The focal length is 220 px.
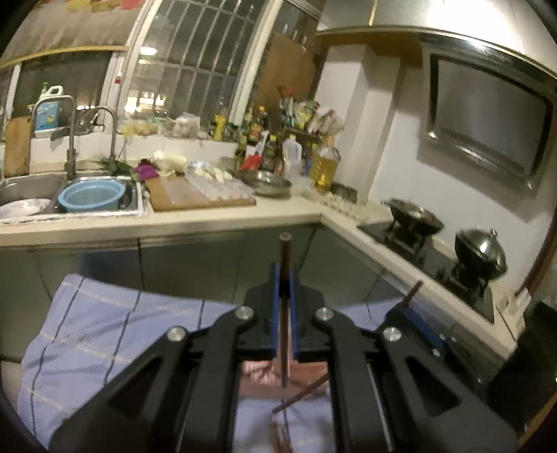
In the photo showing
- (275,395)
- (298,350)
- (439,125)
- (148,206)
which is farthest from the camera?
(439,125)

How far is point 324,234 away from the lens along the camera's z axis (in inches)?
38.29

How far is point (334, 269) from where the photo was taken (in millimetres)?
939

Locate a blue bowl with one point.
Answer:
[91,196]

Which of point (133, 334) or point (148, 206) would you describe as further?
point (148, 206)

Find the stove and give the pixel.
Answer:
[432, 265]

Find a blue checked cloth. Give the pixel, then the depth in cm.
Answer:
(113, 325), 31.6 cm

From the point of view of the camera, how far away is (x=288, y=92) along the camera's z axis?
1.000 m

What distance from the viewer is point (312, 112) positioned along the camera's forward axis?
109.8cm

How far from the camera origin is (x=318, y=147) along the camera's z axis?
1.106 meters

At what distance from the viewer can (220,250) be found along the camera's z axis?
28.23 inches

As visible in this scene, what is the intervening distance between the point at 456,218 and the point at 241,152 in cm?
125.5

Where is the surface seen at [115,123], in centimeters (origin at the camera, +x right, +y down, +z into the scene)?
(-66.0, -40.9, 62.0)

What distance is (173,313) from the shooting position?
0.416 m

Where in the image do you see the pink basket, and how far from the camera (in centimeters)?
(304, 376), 28.8 centimeters

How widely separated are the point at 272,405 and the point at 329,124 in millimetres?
1311

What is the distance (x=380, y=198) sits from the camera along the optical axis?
1.260 meters

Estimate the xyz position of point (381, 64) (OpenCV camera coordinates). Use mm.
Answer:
(658, -1034, 985)

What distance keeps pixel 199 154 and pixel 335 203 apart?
737 mm

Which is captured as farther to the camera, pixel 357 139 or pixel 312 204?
pixel 357 139

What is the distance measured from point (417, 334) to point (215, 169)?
0.918 m

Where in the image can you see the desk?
[89, 336]
